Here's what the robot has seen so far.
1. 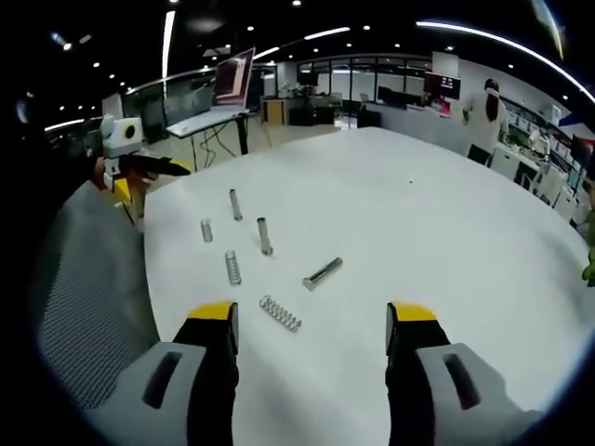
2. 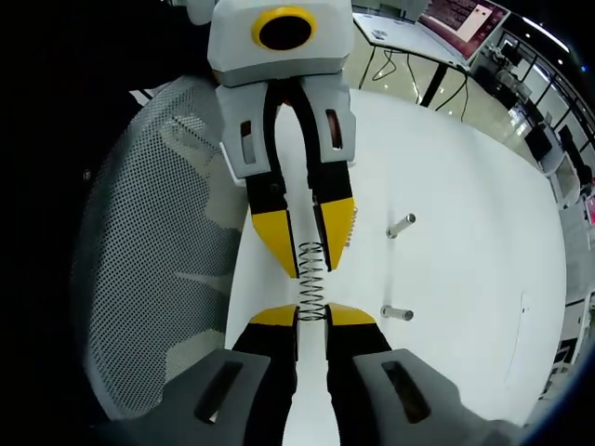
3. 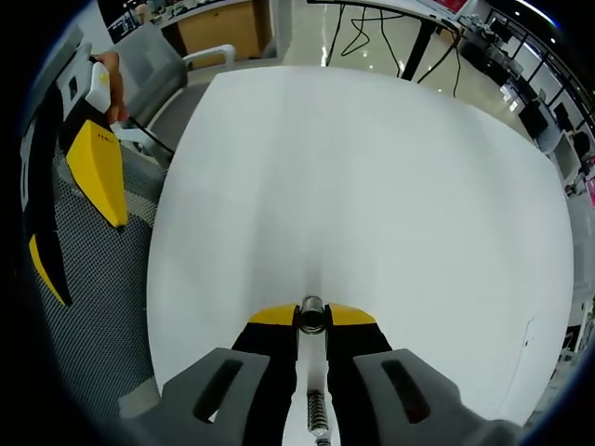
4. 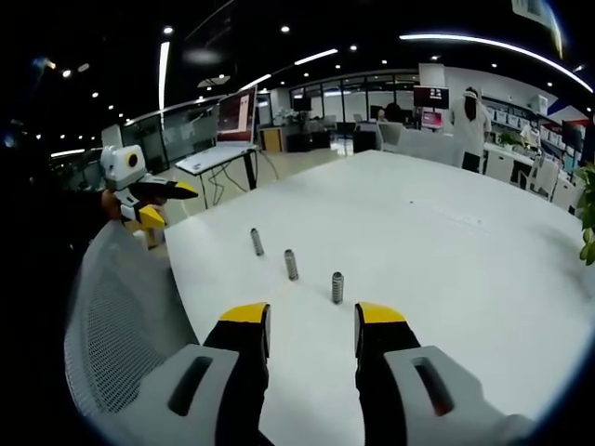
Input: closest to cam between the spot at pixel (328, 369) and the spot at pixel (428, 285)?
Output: Should be the spot at pixel (328, 369).
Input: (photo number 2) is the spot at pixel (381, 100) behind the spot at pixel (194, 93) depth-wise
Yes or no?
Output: yes
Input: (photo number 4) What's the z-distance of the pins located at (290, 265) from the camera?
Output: The pins located at (290, 265) sits about 11.9 inches away.
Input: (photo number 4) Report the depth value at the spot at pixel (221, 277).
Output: Approximately 13.3 inches.
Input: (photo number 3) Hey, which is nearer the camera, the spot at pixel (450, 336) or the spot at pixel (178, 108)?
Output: The spot at pixel (450, 336) is nearer.
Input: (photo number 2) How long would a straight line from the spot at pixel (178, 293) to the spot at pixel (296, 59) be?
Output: approx 9.8 inches
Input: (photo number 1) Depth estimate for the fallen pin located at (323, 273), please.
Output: I'd say 9.4 inches.
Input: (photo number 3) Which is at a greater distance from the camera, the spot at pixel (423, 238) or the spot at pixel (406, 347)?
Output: The farther one is the spot at pixel (423, 238).
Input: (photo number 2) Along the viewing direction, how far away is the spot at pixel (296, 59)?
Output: It's roughly 3.0 inches from the lens.
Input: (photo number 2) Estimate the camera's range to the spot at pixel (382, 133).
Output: I'd estimate 12.5 inches.
